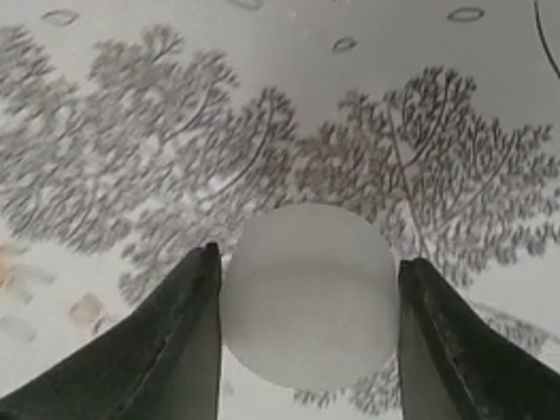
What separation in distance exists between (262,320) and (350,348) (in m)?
0.016

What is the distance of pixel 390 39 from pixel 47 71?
6.4 cm

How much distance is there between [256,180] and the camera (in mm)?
164

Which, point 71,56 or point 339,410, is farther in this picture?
point 339,410

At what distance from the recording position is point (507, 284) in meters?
0.170

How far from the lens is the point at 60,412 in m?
0.080

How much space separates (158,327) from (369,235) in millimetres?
50

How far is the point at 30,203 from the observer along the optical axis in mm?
176

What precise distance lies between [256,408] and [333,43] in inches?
3.83

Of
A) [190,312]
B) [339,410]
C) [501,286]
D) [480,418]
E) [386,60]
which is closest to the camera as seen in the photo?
[480,418]

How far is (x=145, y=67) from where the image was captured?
0.501 ft

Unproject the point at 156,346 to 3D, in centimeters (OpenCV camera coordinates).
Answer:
(-1.4, 1.6, 9.9)

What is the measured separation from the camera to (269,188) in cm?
16.5

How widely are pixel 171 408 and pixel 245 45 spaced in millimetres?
74

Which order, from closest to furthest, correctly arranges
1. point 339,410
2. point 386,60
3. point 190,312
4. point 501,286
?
point 190,312 → point 386,60 → point 501,286 → point 339,410

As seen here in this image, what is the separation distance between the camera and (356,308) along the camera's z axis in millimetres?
143

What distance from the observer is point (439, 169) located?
0.513 feet

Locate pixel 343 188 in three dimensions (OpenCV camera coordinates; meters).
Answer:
(0.012, -0.004, 0.162)

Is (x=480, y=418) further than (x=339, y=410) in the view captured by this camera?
No

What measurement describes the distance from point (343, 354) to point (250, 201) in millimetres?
38

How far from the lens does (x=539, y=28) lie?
137 millimetres

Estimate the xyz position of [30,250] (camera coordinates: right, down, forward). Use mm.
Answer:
(-53, 8, 184)
